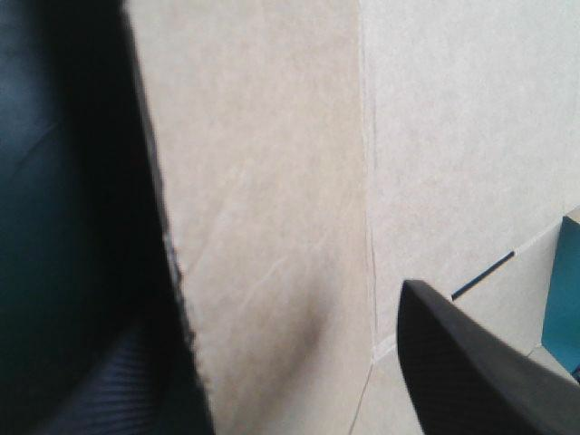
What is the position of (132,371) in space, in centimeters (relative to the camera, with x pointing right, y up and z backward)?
(-3.1, -3.5, -9.0)

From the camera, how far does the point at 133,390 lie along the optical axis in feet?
0.30

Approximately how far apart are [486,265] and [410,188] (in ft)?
0.31

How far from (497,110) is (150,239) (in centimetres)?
17.8

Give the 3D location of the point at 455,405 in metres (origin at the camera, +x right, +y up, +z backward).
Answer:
(0.032, -0.040, -0.085)

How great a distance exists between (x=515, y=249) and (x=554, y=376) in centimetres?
21.3

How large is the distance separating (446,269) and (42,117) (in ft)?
0.63

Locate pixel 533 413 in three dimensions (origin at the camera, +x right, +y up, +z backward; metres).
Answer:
(0.034, -0.030, -0.063)

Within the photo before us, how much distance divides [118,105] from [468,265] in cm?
19.8

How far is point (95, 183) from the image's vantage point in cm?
10.2

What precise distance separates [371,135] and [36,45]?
109 mm

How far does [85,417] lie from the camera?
69 mm

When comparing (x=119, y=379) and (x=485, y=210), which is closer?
(x=119, y=379)

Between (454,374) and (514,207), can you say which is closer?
(454,374)

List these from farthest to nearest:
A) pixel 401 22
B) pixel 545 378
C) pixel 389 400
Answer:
1. pixel 389 400
2. pixel 401 22
3. pixel 545 378

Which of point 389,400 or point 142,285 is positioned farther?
point 389,400

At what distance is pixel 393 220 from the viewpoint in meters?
0.18

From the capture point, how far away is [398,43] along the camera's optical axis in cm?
16.0

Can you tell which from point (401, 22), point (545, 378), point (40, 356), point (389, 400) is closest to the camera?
point (545, 378)

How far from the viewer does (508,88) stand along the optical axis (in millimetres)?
217

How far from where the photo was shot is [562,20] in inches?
9.23

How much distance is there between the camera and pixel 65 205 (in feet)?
0.33

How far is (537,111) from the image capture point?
24.3 cm
